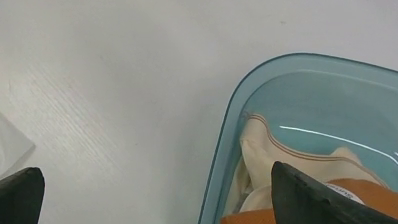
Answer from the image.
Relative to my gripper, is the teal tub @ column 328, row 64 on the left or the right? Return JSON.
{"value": "right"}
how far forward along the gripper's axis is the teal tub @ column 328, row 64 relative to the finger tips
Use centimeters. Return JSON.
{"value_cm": 17.7}
